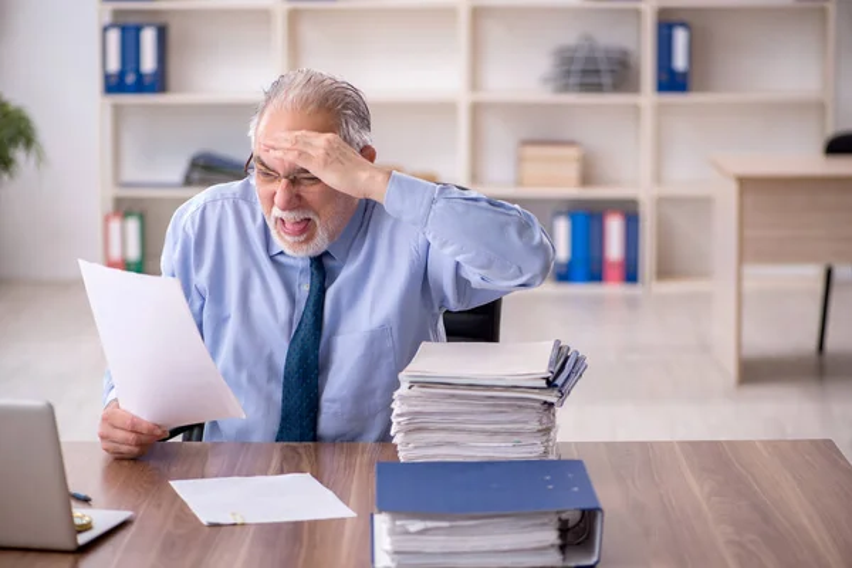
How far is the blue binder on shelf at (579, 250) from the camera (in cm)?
662.9
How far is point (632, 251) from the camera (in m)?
6.664
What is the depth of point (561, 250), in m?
6.637
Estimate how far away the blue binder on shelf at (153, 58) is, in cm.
659.8
